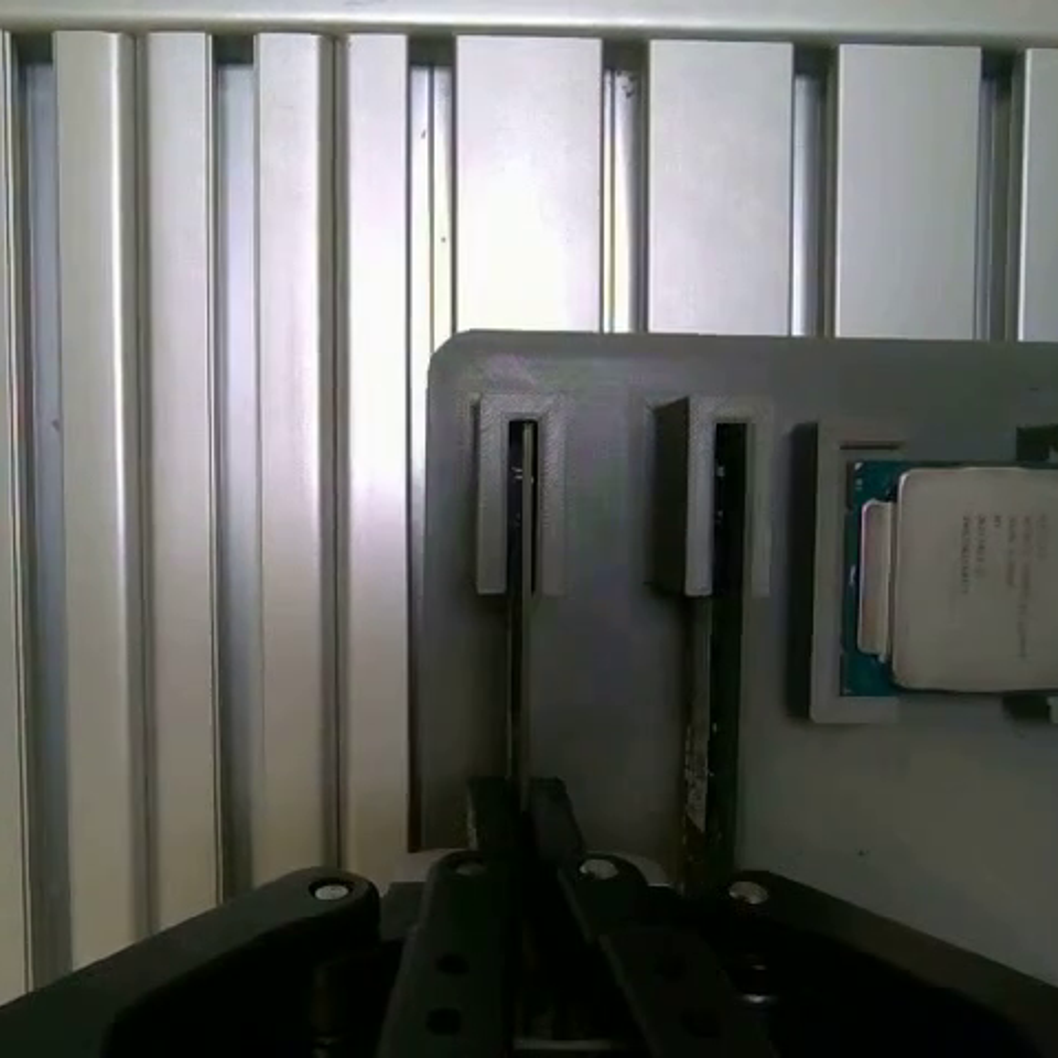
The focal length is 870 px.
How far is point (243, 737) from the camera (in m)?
0.177
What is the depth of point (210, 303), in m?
0.173
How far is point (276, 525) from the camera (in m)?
0.174
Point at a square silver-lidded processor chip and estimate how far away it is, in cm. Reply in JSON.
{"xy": [992, 538], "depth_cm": 15.9}
